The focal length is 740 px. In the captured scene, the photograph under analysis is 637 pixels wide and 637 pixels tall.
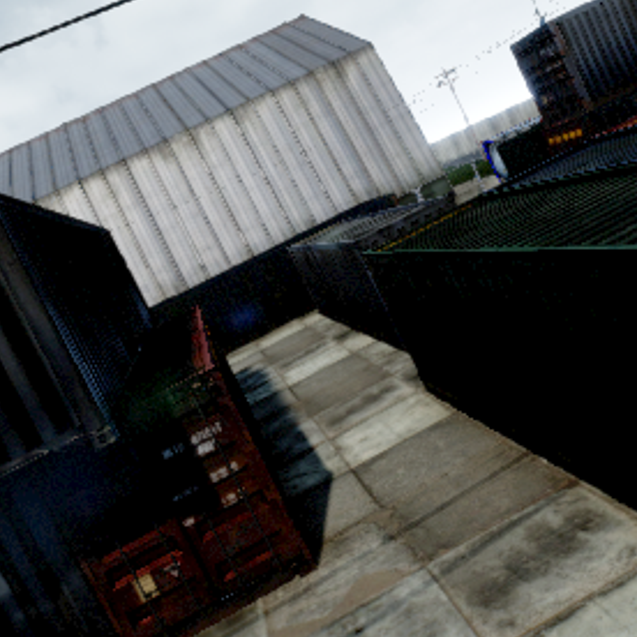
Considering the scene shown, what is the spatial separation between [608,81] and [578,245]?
18.2 metres

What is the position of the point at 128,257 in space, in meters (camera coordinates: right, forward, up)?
(-11.37, 43.41, 3.76)

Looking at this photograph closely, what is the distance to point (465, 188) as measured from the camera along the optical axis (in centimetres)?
4771

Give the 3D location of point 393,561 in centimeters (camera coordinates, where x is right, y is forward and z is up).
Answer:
(90, 925, -293)

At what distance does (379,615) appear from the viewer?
8.34m

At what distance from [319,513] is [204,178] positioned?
3542 cm

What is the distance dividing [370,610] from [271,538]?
6.18 ft

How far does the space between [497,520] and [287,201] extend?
36965mm

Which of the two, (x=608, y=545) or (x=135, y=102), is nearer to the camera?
(x=608, y=545)

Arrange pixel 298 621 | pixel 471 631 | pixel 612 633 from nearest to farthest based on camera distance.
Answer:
pixel 612 633 → pixel 471 631 → pixel 298 621

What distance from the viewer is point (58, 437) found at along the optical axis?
775 cm

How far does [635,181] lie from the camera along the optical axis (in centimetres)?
887

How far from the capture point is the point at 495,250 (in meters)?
8.14

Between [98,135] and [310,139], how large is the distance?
15.3 m

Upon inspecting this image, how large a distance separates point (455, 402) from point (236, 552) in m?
5.05

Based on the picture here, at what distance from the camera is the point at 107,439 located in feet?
25.7

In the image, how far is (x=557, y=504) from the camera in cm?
878

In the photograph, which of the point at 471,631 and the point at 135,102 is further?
the point at 135,102

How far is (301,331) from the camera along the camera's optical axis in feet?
92.1

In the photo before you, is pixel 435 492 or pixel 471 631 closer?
pixel 471 631

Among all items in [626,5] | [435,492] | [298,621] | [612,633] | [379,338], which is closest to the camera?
[612,633]

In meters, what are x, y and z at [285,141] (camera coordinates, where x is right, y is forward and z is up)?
(-2.12, 44.95, 11.03)

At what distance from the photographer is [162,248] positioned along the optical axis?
4362cm
